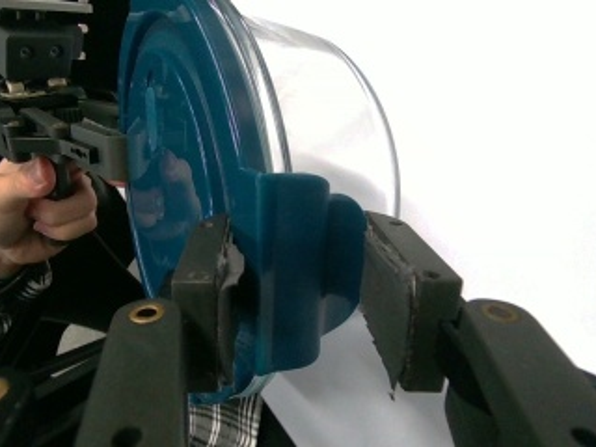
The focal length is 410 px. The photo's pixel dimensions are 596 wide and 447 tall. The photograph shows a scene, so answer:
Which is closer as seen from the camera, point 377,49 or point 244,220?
point 244,220

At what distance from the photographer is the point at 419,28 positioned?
237 millimetres

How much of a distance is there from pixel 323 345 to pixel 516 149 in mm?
117

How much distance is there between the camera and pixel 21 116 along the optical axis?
216 mm

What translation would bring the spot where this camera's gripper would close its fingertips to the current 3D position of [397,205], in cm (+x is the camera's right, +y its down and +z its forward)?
(4.7, -1.5, 8.1)

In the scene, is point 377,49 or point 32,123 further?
point 377,49

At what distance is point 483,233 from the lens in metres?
0.168

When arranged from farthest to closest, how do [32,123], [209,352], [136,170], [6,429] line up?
1. [32,123]
2. [136,170]
3. [209,352]
4. [6,429]

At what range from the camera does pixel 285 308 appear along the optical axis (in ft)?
0.301

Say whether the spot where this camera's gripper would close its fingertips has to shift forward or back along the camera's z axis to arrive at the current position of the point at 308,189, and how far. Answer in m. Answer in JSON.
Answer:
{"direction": "back", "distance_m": 0.025}

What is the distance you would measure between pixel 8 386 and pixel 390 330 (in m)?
0.064

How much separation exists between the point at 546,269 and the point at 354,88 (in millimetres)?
139

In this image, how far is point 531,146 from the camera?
0.560 ft

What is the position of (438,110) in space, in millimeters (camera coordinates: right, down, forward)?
(68, -55, 205)

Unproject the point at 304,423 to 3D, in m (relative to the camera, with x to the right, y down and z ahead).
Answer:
(0.003, 0.088, 0.178)

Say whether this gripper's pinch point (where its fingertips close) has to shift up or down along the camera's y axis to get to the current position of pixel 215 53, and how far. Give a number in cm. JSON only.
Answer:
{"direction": "up", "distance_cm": 4.7}

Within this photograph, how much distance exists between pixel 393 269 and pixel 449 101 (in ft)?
0.501

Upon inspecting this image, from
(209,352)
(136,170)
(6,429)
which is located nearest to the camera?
(6,429)

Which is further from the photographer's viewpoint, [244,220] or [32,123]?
[32,123]

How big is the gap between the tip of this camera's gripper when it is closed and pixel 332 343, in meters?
0.090

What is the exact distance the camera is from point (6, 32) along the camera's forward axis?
8.73 inches

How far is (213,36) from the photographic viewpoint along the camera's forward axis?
0.318 feet

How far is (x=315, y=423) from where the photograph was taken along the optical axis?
0.175 m

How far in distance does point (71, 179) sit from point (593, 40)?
0.297 meters

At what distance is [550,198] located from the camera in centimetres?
15.8

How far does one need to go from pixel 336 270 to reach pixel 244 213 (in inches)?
1.02

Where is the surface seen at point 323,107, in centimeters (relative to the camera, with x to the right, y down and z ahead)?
(1.4, -6.8, 23.7)
